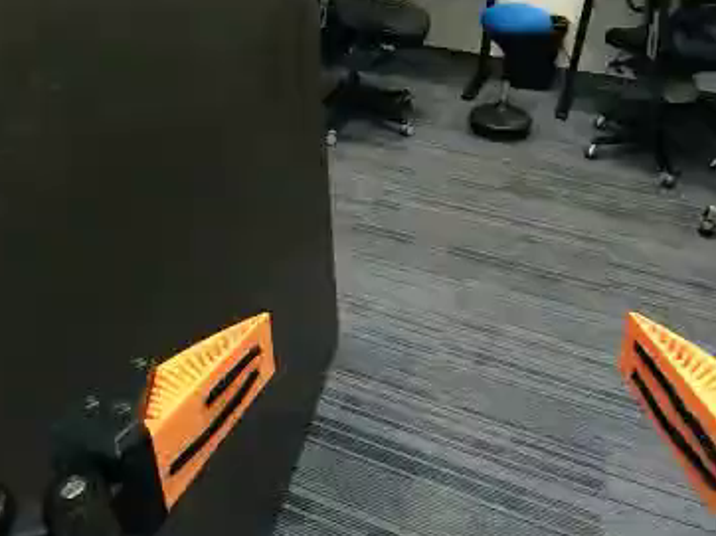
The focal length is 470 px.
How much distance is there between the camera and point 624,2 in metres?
2.389

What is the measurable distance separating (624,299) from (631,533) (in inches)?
27.63

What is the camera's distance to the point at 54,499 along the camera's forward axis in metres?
0.116

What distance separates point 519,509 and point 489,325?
500 mm

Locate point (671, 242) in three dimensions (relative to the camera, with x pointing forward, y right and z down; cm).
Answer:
(161.5, 117.9, -9.3)

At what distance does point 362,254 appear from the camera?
1.634 metres

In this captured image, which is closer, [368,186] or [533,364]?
[533,364]

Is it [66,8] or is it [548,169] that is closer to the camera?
[66,8]

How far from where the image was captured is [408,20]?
1973 mm

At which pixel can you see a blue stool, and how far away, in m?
[515,20], 1.848 m

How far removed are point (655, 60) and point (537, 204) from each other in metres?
0.773

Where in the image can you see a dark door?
(38,139)

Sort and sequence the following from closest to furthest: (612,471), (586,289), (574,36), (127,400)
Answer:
(127,400)
(612,471)
(586,289)
(574,36)

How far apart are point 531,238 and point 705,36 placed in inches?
43.47

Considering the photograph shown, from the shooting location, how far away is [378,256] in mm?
1624

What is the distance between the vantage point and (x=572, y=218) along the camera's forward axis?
1.745 m

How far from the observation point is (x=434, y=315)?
1416 millimetres

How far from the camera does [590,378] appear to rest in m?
1.220

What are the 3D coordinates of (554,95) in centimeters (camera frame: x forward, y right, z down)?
(264.4, 119.7, -105.4)
